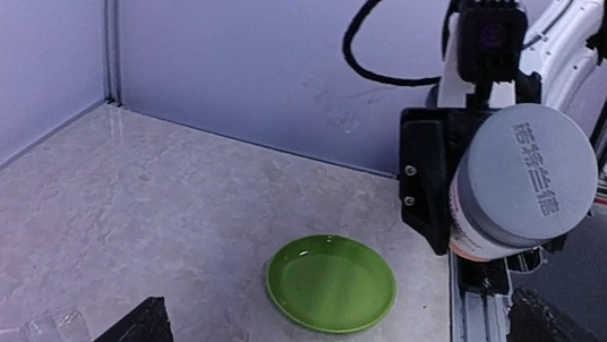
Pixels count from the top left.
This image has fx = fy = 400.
(1) Are the gripper and the gray cap aligned to within 2.8 centimetres? (yes/no)
Solution: No.
(2) What is the remaining forward travel for the fingers to reach the gray cap? No need to be exact. Write numbers in words.
Solution: Four centimetres.
(3) How far does the camera sit from the green plate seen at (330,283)? No need to be exact. Write numbers in words.
Solution: Forty-five centimetres.
